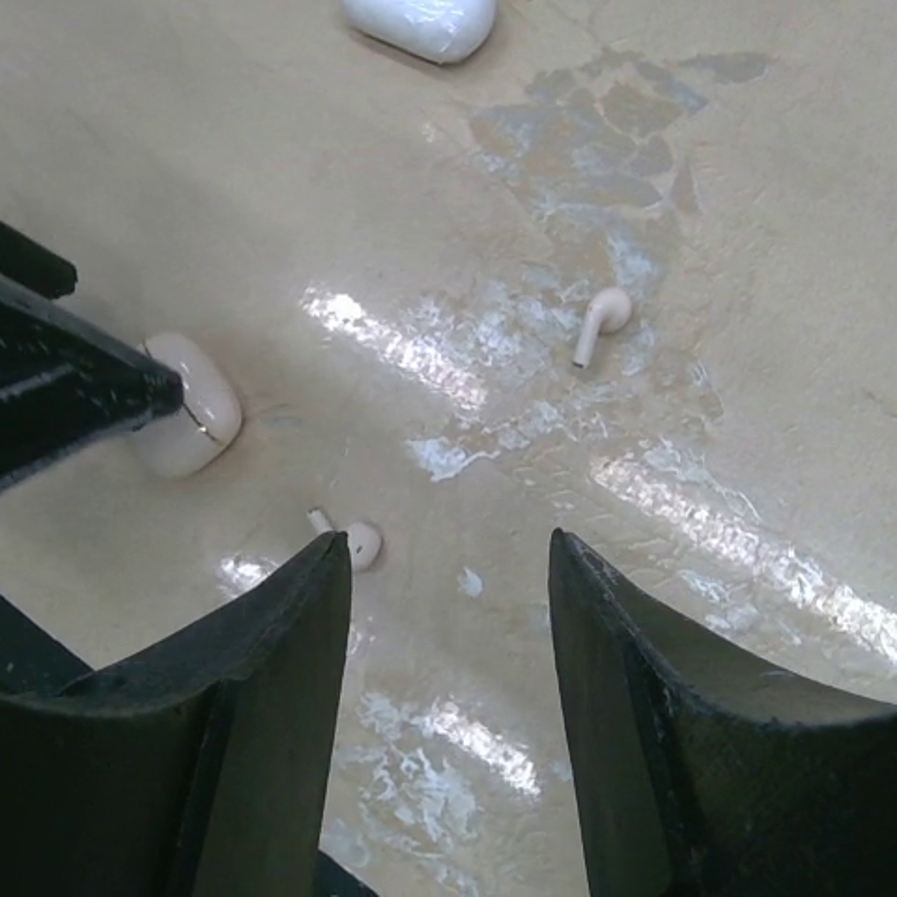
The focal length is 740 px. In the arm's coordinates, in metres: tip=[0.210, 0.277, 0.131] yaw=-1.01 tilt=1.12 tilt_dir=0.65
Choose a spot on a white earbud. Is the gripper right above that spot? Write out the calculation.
White earbud: at (612, 309)
Where the gripper would land: (511, 587)
Offset right in the image ≈ 0.039 m
Offset up in the image ≈ 0.095 m
Image right, in the arm's axes = (cos(yaw), sin(yaw)) = (cos(-1.01), sin(-1.01)) = (0.532, -0.847)
Image up, in the arm's axes = (-sin(yaw), cos(yaw)) = (0.847, 0.532)
Move = offset right × image right + offset up × image up = 0.039 × (0.532, -0.847) + 0.095 × (0.847, 0.532) = (0.101, 0.018) m
Target = tip + move = (0.210, 0.277) + (0.101, 0.018) = (0.311, 0.295) m
Distance to move = √(0.101² + 0.018²) = 0.103 m
Lined up (within 0.02 m)? 0.103 ≥ 0.02, so no
